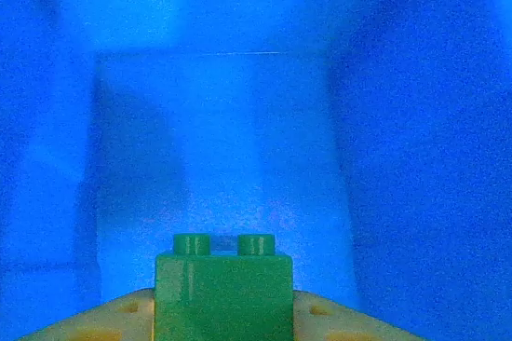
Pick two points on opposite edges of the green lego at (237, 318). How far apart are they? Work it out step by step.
True span ≈ 3.0 cm
Opposite edges: (154, 318), (292, 318)
Apparent span = 292 - 154 = 138 px
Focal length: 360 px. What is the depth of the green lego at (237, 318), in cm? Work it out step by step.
Depth = focal length * true span / apparent span = 360 * 3.0 / 138 = 7.8 cm
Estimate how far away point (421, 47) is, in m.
0.13
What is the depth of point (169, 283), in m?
0.08
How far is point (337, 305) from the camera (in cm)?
8.0
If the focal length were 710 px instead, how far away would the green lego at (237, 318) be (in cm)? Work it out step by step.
Depth = focal length * true span / apparent span = 710 * 3.0 / 138 = 15.4 cm
